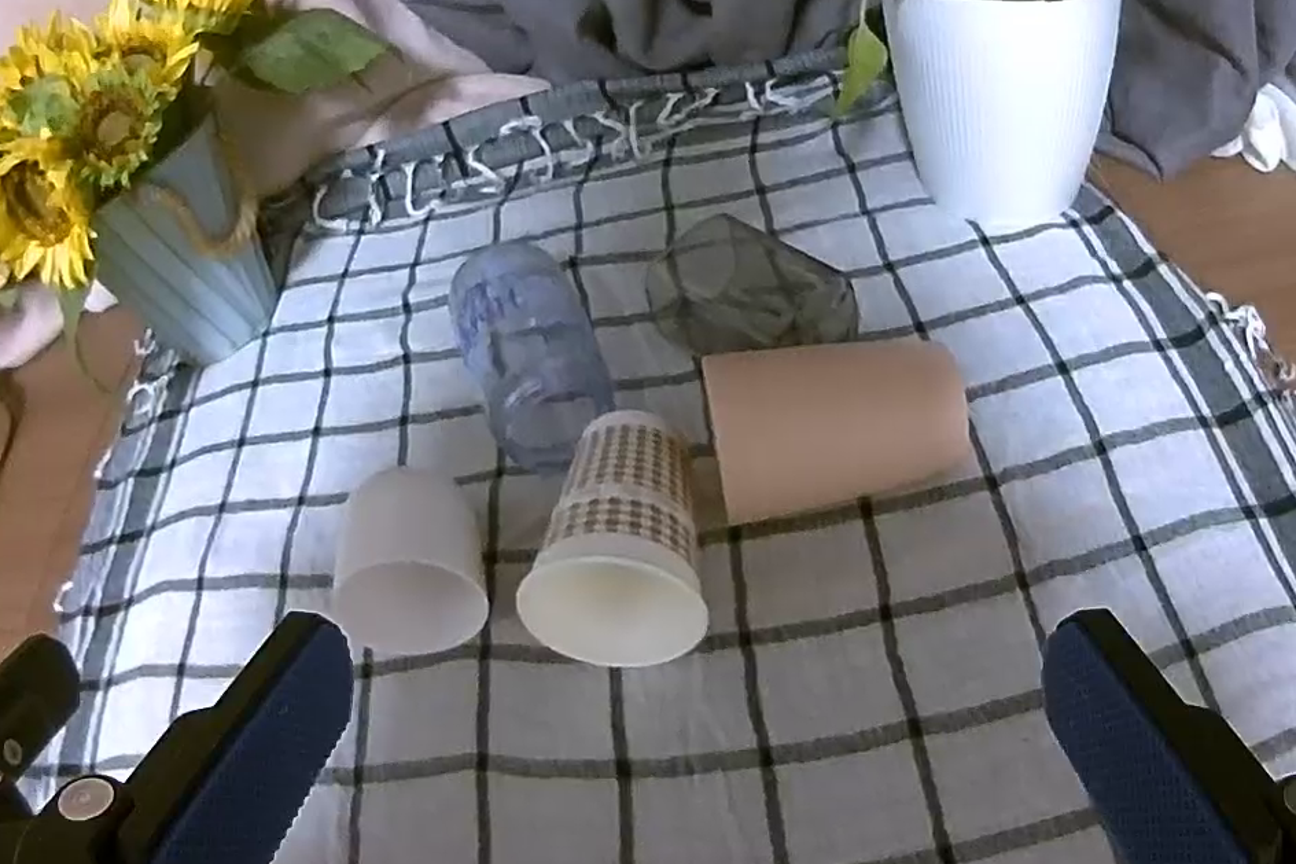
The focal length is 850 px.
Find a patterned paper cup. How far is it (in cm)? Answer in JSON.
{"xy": [611, 587], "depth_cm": 31.6}
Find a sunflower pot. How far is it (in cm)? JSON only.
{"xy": [176, 241], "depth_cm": 47.1}
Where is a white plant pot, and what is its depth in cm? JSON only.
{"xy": [1000, 85], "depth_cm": 41.1}
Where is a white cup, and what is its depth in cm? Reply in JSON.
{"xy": [412, 556], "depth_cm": 32.1}
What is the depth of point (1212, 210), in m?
0.471
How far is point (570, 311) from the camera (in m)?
0.420
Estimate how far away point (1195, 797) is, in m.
0.066
